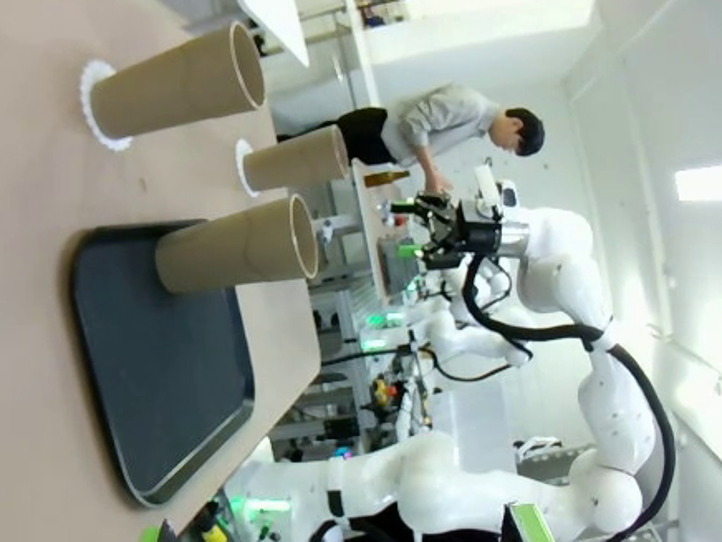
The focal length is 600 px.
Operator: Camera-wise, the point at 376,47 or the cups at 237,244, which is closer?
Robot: The cups at 237,244, by the look of it.
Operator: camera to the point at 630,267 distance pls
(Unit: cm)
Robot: Around 451.5 cm.
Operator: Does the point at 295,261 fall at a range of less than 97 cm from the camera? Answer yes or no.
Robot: yes
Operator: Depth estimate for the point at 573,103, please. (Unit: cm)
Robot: It's about 513.9 cm away.
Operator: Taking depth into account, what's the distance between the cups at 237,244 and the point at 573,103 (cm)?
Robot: It comes to 522.0 cm.
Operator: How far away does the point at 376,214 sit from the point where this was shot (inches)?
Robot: 102.5 in or so.
